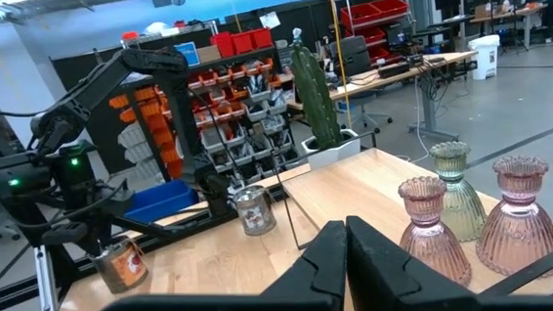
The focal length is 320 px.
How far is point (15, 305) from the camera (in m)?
0.682
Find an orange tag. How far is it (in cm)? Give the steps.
Pixel: (129, 265)
Edges: (121, 255), (141, 277)
Apparent size = sqrt((141 - 121)**2 + (277 - 255)**2) = 30 px
True size ~ 6.2 cm
Depth = focal length * true size / apparent size = 320 * 6.2 / 30 = 66.1 cm
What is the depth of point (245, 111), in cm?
228.2
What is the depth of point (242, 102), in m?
2.283
